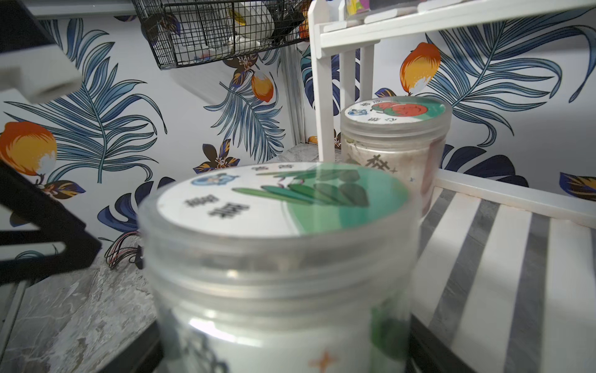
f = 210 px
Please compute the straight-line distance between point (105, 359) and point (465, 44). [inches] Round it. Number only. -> 27
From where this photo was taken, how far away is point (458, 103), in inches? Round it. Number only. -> 16
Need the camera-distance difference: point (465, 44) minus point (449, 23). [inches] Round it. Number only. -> 10
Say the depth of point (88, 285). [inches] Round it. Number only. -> 14
